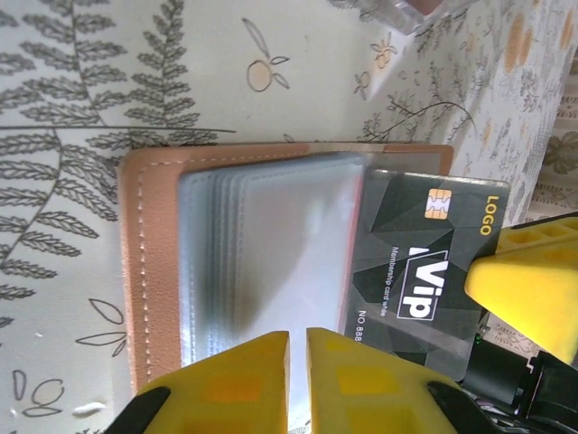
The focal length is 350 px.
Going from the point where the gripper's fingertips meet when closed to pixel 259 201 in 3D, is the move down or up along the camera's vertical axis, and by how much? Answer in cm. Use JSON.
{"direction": "up", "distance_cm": 3.8}

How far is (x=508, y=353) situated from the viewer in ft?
1.24

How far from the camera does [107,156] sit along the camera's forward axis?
70 millimetres

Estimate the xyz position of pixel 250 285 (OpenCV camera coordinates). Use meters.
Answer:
(-0.011, 0.018, 0.094)

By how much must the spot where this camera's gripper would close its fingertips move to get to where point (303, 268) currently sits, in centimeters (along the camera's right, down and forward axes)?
(0.2, -1.9, 1.5)

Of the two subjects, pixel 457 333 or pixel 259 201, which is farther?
pixel 457 333

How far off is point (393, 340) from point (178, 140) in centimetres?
11.3

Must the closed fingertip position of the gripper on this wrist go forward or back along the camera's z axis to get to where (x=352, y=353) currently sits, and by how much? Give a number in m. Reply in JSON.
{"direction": "back", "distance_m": 0.018}

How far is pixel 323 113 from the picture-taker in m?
0.12

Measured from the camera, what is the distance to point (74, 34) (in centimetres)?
6.1

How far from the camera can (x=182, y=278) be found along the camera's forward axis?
0.08m

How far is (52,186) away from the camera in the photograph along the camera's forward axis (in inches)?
2.53

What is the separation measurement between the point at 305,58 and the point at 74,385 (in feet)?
0.34

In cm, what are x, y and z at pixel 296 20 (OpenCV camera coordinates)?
(0.1, -5.5, 9.7)

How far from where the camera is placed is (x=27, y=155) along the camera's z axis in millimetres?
60

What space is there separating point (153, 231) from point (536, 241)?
0.14 meters

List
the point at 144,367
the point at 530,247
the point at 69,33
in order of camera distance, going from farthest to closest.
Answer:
the point at 530,247, the point at 144,367, the point at 69,33

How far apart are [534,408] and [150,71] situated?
430 millimetres

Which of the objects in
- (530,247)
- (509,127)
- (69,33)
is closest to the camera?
(69,33)

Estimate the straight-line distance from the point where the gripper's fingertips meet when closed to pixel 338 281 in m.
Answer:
0.04

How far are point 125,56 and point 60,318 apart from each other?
0.178ft

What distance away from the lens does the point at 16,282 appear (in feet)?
0.21

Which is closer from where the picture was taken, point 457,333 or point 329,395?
point 329,395

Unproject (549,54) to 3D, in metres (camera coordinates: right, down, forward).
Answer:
(0.270, -0.170, 0.365)

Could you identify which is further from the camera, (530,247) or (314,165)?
(530,247)

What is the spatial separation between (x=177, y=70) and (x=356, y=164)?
0.06 m

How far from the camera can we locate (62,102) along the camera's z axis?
62mm
